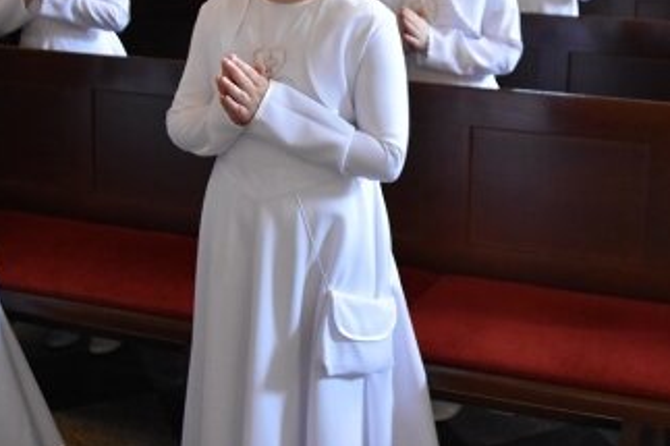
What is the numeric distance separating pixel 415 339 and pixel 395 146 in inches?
23.7

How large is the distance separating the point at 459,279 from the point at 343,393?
827mm

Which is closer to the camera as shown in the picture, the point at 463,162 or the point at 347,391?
the point at 347,391

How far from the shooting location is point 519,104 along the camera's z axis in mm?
3049

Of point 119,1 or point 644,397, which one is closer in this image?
point 644,397

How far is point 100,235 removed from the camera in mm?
3726

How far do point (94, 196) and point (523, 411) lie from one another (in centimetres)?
167

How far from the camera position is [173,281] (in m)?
3.33

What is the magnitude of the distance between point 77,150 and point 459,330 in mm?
1528

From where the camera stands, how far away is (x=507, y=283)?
10.3 feet

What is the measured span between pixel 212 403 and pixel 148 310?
75 centimetres

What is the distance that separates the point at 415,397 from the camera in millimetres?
2589

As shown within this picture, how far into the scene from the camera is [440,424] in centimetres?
345

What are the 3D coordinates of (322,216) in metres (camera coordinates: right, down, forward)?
(-0.02, -0.01, 2.40)

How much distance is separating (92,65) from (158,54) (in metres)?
1.14

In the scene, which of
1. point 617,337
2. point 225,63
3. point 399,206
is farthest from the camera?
point 399,206

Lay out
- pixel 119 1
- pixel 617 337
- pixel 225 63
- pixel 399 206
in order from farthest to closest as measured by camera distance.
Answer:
pixel 119 1
pixel 399 206
pixel 617 337
pixel 225 63

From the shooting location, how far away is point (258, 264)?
2.40m

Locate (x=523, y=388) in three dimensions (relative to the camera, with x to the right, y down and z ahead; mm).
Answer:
(423, 371, 2706)

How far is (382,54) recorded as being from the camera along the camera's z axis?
2.36m

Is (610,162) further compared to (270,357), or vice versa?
(610,162)

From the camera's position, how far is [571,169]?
302 centimetres

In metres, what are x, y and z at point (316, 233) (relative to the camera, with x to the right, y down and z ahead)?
(-0.03, 0.02, 2.40)
